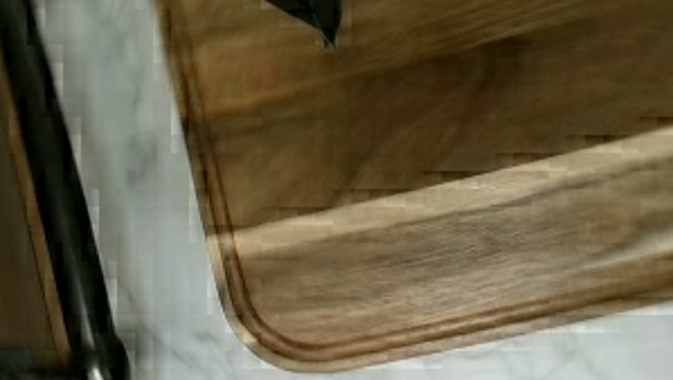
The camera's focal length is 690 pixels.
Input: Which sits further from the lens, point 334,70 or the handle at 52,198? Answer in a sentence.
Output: Point 334,70, it's more distant.
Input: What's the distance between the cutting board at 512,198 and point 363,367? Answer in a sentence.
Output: That's roughly 12.7 cm.
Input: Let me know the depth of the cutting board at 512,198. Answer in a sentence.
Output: The cutting board at 512,198 sits about 38.2 cm away.
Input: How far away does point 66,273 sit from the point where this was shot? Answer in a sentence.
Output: Its depth is about 33.6 cm.
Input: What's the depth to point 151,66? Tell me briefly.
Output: Around 42.9 cm.
